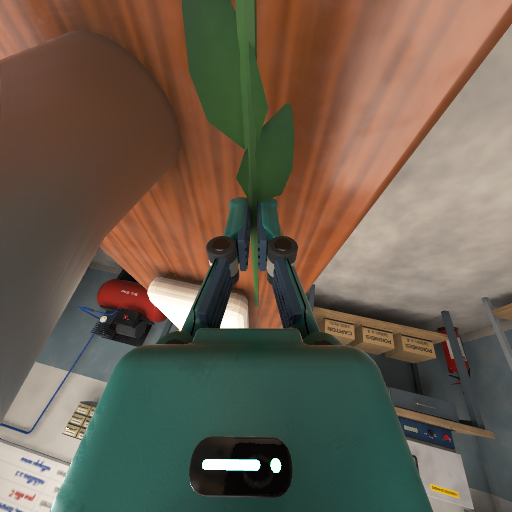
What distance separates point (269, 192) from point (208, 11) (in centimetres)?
6.8

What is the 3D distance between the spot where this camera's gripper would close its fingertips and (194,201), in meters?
0.130

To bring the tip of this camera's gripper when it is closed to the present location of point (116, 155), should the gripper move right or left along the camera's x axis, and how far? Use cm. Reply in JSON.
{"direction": "left", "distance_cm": 8.1}

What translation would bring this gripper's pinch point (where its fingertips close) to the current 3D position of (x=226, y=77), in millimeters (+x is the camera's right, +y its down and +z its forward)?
(-9, -42, -63)

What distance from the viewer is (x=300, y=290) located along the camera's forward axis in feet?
0.276

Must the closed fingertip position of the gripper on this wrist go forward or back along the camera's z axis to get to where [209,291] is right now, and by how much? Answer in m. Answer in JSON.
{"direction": "back", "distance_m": 0.051}

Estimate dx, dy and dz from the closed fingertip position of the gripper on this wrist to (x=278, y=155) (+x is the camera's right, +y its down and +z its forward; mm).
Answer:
(12, -26, -40)

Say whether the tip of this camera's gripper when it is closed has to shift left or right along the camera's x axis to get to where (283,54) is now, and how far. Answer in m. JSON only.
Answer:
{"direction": "right", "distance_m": 0.018}

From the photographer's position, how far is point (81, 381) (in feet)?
6.652

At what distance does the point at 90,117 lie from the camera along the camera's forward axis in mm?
112

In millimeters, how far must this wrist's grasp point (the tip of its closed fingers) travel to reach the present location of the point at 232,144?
84

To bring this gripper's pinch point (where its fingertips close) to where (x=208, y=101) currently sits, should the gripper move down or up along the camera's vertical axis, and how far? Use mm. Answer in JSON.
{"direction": "up", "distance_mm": 38}

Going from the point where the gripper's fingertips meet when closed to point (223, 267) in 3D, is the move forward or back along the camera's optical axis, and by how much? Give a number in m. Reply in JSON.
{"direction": "back", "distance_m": 0.042}

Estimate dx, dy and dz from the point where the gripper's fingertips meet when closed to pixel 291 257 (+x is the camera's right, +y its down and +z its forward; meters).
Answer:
(0.018, 0.021, -0.036)

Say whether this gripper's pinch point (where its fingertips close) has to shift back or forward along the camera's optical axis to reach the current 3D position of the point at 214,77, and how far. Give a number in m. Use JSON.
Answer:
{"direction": "back", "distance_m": 0.063}

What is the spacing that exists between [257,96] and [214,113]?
0.018m

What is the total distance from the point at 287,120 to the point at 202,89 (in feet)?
0.109

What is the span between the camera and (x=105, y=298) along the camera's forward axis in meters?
2.073

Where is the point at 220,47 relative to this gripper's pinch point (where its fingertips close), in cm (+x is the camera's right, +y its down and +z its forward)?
(-1.0, -4.6, -6.9)

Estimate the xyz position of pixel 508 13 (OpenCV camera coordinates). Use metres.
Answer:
(0.116, -0.111, 0.095)
